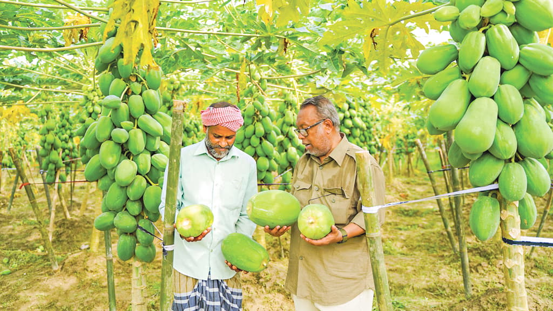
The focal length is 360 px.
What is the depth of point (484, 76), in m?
1.283
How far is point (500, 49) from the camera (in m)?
1.283
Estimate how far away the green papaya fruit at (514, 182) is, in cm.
128.8
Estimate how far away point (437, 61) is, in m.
1.473
